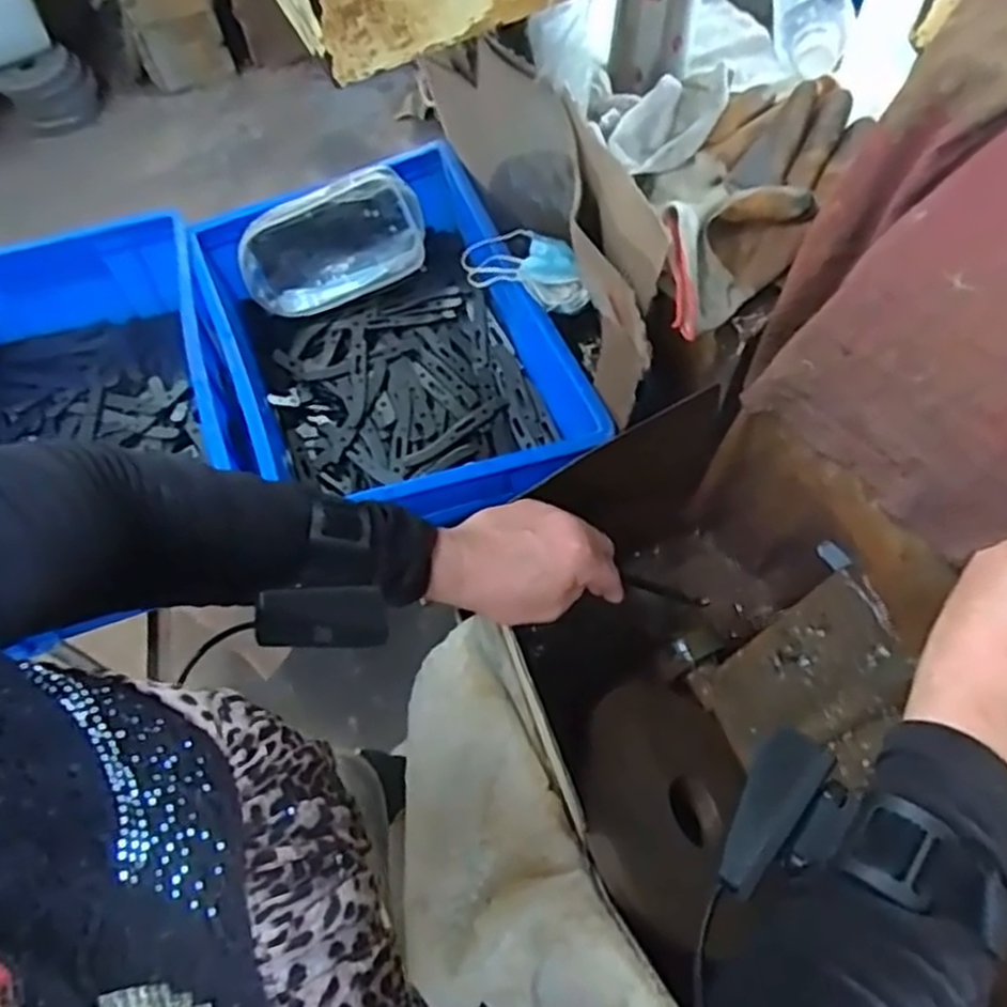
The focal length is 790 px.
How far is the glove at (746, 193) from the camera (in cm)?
57.7
